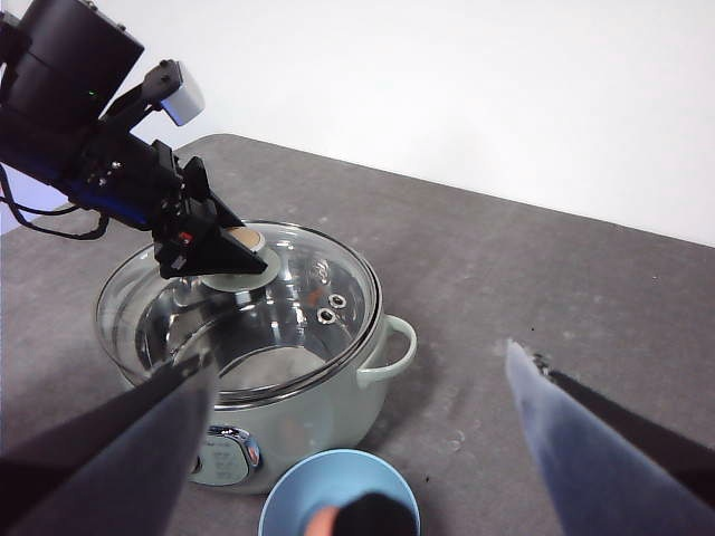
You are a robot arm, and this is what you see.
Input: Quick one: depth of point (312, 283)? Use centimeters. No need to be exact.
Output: 52cm
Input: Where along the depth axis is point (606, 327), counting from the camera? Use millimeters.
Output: 599mm
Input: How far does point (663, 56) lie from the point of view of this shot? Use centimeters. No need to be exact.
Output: 62cm
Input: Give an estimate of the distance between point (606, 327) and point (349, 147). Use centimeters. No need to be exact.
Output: 56cm
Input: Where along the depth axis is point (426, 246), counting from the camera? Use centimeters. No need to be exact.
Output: 74cm
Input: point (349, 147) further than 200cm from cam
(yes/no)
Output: no
